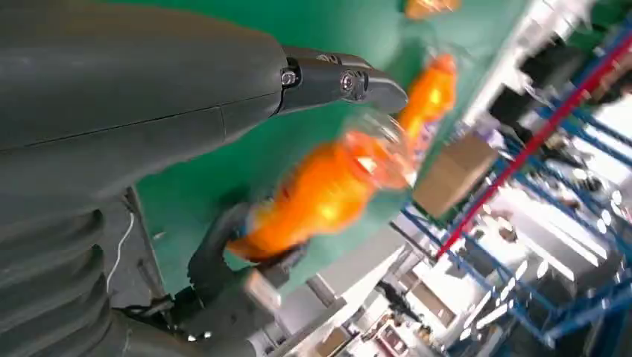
From where this photo was taken, how far away is the surface at (177, 283) in mm?
470 mm

the depth at the surface at (276, 123) in mm?
380 mm

Camera-wise, the surface at (578, 169) or the surface at (232, 152), which is closer?
The surface at (232, 152)

how far away is the surface at (177, 283) from the surface at (578, 169)
Report lengths in mm.
3544 mm

